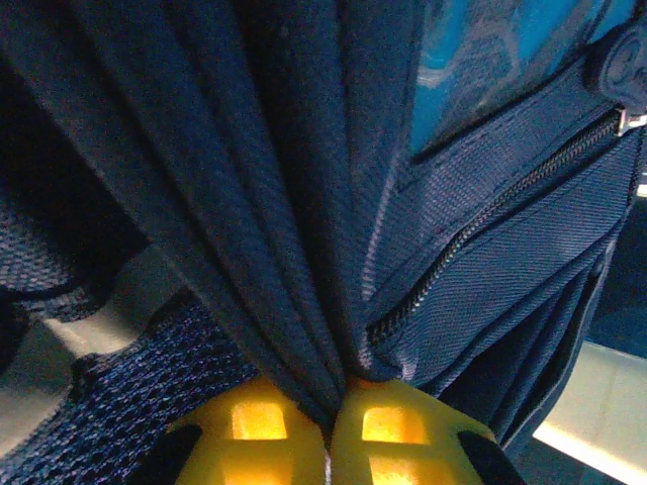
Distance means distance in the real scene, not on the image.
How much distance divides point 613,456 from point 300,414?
1.609 ft

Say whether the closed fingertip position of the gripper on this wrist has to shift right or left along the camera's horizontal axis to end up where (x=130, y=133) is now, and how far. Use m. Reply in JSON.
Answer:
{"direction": "left", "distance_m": 0.026}

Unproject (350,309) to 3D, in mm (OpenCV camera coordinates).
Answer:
(5, 13, 74)

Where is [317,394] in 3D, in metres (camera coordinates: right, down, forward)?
(-0.001, 0.028, 0.071)

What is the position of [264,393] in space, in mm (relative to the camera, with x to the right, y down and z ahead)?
(-11, 28, 74)

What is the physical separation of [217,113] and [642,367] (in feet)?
1.742

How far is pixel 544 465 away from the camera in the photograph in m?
0.599

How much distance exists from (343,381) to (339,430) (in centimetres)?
1.5

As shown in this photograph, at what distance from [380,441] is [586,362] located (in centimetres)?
48.3

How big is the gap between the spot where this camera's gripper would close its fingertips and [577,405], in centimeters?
46.0

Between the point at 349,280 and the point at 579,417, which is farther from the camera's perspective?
the point at 579,417

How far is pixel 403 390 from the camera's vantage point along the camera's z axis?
7.6 centimetres

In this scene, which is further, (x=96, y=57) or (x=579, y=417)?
(x=579, y=417)

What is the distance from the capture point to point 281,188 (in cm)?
6.2

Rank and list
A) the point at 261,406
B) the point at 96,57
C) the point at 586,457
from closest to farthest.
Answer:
the point at 96,57
the point at 261,406
the point at 586,457

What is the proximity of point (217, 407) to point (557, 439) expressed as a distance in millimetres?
496

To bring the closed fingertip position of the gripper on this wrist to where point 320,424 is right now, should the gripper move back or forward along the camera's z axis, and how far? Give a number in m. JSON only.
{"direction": "back", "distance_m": 0.026}

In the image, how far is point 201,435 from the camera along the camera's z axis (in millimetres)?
61

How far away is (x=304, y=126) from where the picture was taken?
0.061 meters

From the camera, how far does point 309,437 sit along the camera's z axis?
0.062 metres

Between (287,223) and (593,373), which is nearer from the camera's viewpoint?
(287,223)

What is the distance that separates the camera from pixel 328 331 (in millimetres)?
73

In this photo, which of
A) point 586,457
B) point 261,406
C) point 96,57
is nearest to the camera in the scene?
point 96,57

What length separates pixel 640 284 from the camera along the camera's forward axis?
0.602m

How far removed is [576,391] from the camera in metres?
0.433

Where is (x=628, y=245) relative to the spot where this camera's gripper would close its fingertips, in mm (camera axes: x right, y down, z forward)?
(487, -29, 530)

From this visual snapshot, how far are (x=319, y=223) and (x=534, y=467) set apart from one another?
2.370ft
